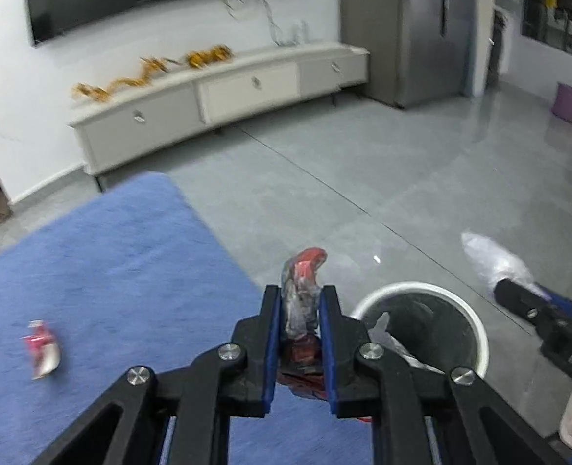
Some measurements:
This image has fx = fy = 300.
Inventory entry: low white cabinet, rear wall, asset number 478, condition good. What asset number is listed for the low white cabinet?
Asset number 478
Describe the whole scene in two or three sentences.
A black two-fingered gripper holds a crumpled red and clear wrapper in a room with a grey tiled floor. A large blue fabric surface fills the lower left, with another small red and white item lying on it, and a round bin with a white rim stands to the right. A long, low white cabinet with a golden decoration on top runs along the back wall.
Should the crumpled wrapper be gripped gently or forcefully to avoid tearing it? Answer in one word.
Gently
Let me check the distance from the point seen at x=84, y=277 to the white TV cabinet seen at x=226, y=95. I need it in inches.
52.6
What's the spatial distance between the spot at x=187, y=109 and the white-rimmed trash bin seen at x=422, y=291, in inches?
51.6
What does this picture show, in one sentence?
A black robotic gripper holds a crumpled red and clear wrapper above a blue fabric surface, near a round bin with a white rim.
